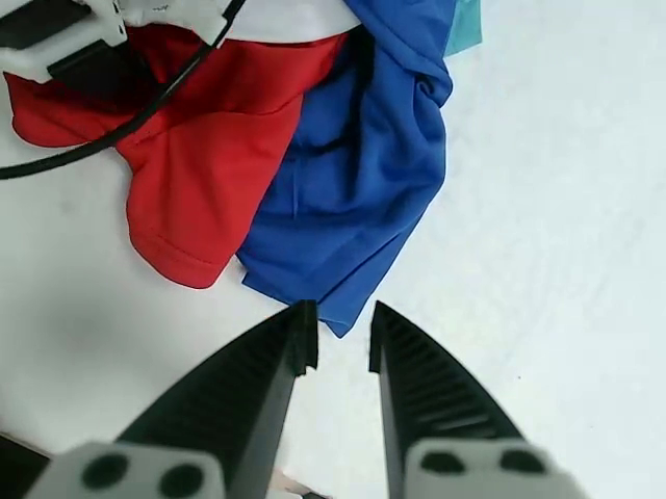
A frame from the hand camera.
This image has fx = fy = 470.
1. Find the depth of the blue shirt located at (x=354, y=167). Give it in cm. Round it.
23 cm.
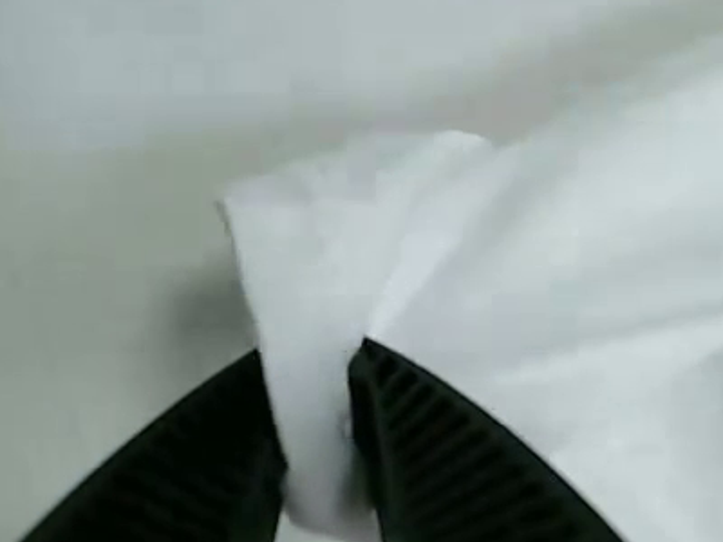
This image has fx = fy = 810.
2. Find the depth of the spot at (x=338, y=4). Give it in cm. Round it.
18 cm.
